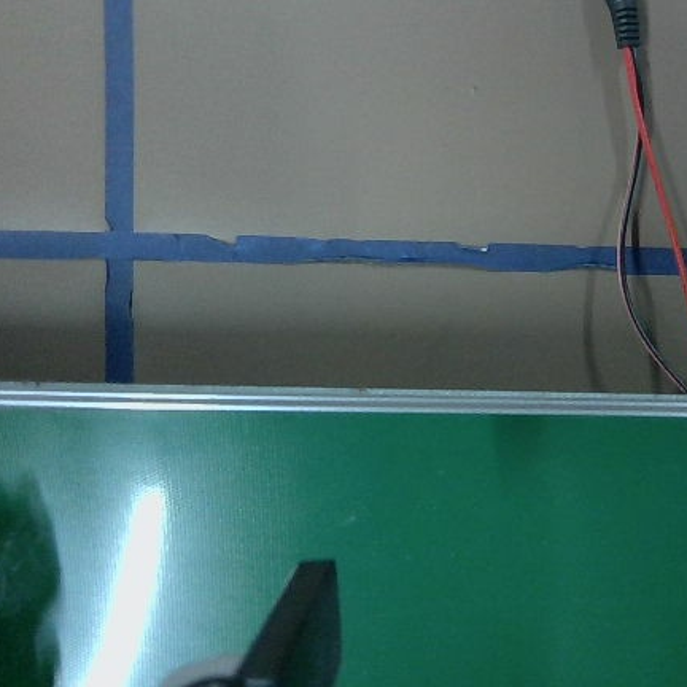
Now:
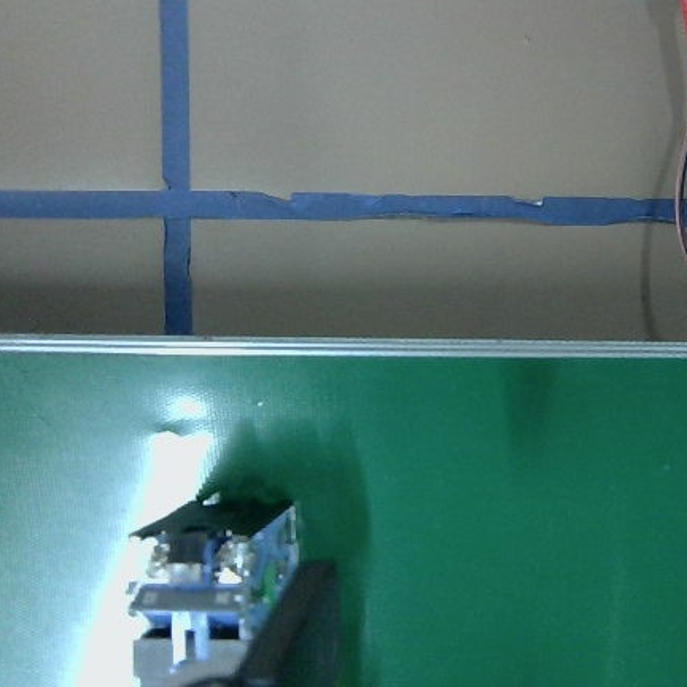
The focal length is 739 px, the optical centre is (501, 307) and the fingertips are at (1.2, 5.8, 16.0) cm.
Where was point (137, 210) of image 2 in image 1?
[78, 251]
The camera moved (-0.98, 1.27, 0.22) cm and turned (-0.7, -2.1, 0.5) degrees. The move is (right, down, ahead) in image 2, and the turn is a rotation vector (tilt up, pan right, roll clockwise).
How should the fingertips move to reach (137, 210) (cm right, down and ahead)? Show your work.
In image 1: (78, 251)
Lens distortion: small
With the camera's turn undone = (78, 251) rotated by (0.7, 2.1, -0.5) degrees = (112, 247)
Disparity in y = 247 - 210 = 37 px
Pixels from centre = 247 - 307 = -60 px
Depth = (focal length * move down - pixels from centre * move ahead) / disparity = (739 * 1.27 - (-60) * 0.22) / 37 = (938.53 - (-13.2)) / 37 = 951.73 / 37 = 25.7 cm
Right of the camera = (x - centre x) * depth / focal length = (137 - 501) * 25.7 / 739 = -12.7 cm
Down from the camera = (y - centre y) * depth / focal length = (210 - 307) * 25.7 / 739 = -3.4 cm
Offset = (right, down, depth) - fingertips = (-12.7, -3.4, 25.7) - (1.2, 5.8, 16.0) = (-13.9, -9.2, 9.7) cm
Between the fingers? no
